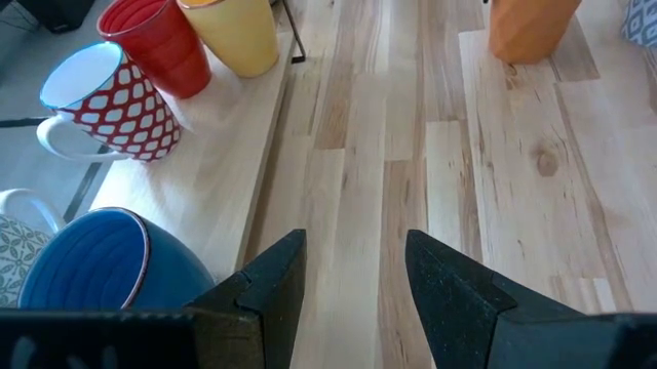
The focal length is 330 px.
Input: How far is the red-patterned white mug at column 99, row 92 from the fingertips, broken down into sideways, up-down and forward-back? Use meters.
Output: left: 0.21 metres / up: 0.04 metres / forward: 0.20 metres
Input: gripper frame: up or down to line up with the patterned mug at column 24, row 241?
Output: down
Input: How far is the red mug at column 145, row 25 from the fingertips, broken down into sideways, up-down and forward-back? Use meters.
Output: left: 0.19 metres / up: 0.09 metres / forward: 0.26 metres
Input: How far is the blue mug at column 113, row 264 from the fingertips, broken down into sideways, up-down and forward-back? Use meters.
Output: left: 0.17 metres / down: 0.08 metres / forward: 0.11 metres
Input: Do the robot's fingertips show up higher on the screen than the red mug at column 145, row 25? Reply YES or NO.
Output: NO
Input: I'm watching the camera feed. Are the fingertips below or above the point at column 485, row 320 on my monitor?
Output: above
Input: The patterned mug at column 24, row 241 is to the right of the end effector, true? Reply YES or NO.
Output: NO
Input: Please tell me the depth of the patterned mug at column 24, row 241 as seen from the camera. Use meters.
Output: 0.24 metres
